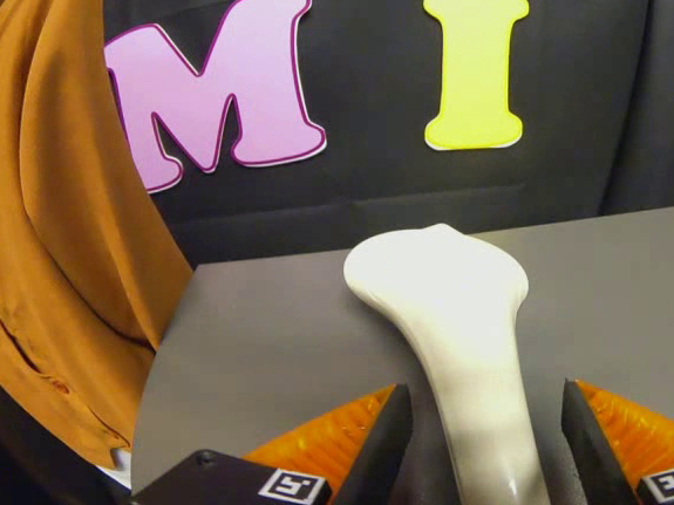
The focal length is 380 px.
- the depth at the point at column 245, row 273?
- 30 centimetres
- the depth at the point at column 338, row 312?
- 25 centimetres
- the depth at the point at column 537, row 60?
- 50 centimetres
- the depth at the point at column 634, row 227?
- 24 centimetres
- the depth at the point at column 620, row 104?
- 54 centimetres
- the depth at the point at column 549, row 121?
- 57 centimetres
